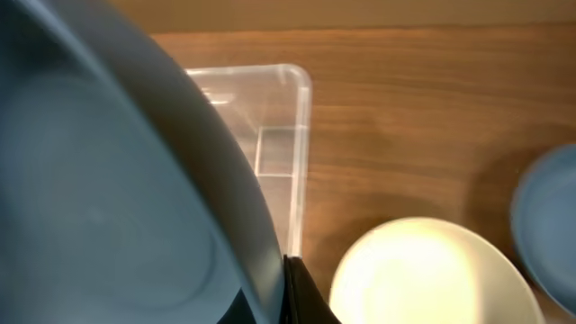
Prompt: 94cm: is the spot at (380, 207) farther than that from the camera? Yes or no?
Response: No

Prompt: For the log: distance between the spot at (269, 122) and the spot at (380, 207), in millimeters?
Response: Roughly 190mm

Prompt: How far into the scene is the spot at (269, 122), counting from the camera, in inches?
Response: Roughly 16.5in

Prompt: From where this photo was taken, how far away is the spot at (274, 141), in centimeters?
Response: Roughly 42.9cm

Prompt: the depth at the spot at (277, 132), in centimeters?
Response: Roughly 43.3cm

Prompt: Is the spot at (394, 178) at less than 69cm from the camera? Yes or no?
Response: Yes

